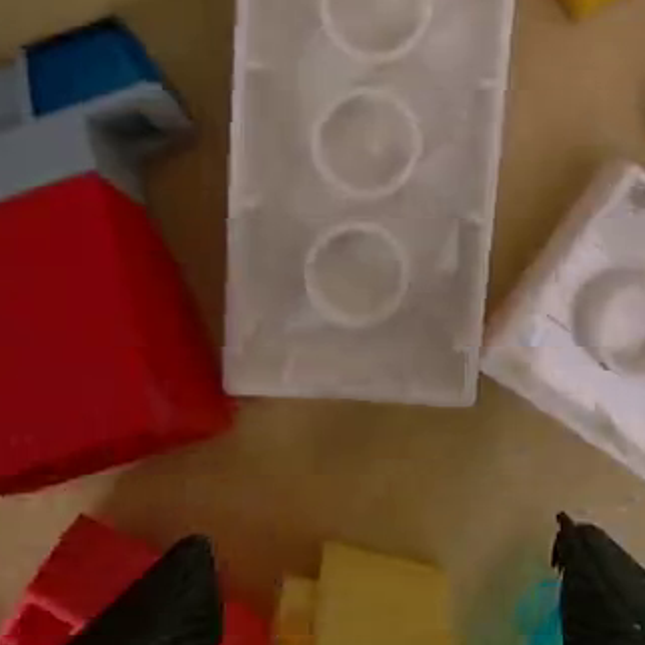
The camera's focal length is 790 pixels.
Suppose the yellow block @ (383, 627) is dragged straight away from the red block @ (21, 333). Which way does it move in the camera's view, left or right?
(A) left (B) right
B
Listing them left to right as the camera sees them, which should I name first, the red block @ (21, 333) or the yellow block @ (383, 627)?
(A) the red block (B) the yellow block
A
